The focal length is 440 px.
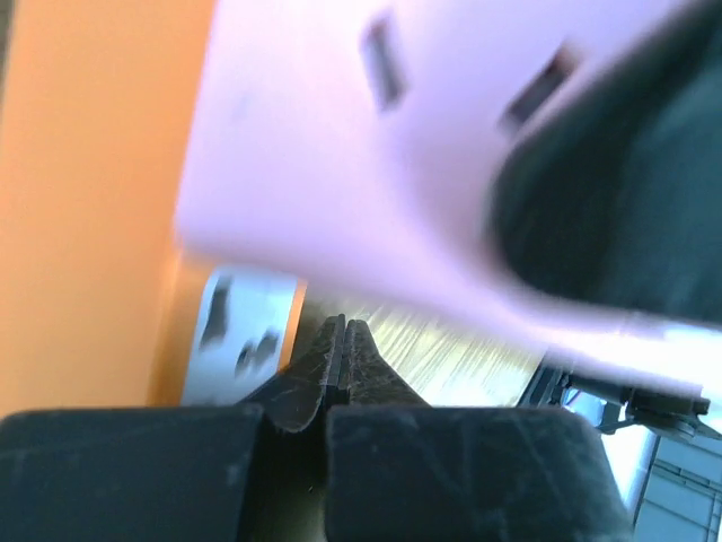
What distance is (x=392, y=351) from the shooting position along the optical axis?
19.4cm

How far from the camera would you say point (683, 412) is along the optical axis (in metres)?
0.372

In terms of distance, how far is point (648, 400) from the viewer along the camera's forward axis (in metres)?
0.401

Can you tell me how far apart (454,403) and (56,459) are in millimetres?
257

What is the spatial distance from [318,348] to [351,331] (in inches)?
0.66

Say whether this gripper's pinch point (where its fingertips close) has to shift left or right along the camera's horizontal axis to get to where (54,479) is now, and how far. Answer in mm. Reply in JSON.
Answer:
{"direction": "left", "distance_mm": 16}

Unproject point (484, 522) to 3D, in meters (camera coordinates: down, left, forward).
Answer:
(0.016, -0.008, 0.029)

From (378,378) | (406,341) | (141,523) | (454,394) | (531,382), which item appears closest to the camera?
(141,523)

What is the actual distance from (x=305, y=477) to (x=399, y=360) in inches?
5.93

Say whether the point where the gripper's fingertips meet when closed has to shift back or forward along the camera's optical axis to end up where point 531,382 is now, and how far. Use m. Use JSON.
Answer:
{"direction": "forward", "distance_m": 0.262}

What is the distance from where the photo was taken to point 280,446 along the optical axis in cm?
4.3

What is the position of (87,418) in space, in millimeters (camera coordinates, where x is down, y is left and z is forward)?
(11, 21, 33)

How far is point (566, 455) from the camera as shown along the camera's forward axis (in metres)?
0.032

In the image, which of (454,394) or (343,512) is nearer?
(343,512)

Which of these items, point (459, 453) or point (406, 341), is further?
point (406, 341)

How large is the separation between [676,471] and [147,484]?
261.2cm

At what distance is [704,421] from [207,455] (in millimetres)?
457

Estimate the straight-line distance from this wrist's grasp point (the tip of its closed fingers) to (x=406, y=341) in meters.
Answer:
0.060

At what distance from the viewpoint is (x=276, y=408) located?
0.075m

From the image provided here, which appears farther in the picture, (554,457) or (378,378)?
(378,378)

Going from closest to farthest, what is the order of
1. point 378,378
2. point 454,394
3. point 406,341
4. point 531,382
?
point 378,378
point 406,341
point 454,394
point 531,382

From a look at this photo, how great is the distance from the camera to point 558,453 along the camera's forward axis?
0.032m

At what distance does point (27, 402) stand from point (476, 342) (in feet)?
0.747

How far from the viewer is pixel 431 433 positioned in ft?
0.107

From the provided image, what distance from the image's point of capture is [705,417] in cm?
36.1

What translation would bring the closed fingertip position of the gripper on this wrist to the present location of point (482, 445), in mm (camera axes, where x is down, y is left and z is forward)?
(-4, -14, -117)

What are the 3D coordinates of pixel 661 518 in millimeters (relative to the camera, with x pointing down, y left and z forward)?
(1067, -1316, 1932)
